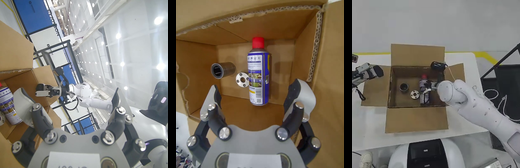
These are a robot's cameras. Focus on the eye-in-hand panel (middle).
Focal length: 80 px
> The spray can at (258, 75) is how far from the camera?
about 20.3cm
> The cylinder at (222, 70): less than 43cm from camera? Reply YES or NO.
YES
> Distance from camera to the spot at pixel (279, 98): does it exceed 14cm? Reply YES or NO.
YES
> Report the depth value at the spot at pixel (308, 107).
about 7.7cm
> Can you tell how far the spot at pixel (279, 119) is from the camera?
about 23.2cm
> How much distance separates the camera from the spot at pixel (242, 86)?
about 27.9cm
> How far away from the viewer does the spot at pixel (243, 7) sit?
about 7.4cm
> Camera-to-spot at pixel (253, 98) range?
about 23.0cm
